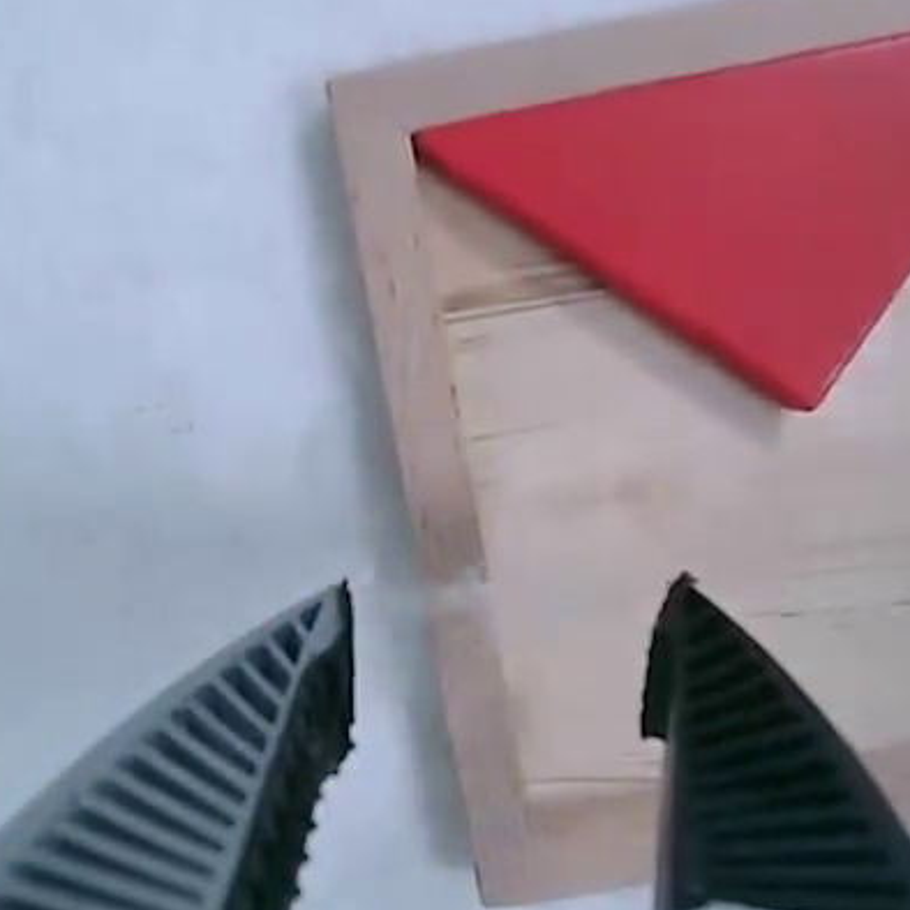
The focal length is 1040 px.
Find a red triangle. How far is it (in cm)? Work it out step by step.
Pixel: (756, 195)
Edges: (749, 64), (815, 405)
Size in the image = √((815 − 749)² + (405 − 64)²) = 347 px
Real size ≈ 4.8 cm
Depth = focal length × real size / size in the image = 1040 × 4.8 / 347 = 14.4 cm
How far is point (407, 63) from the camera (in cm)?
15.1
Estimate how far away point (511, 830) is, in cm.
15.3
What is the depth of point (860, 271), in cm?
14.6
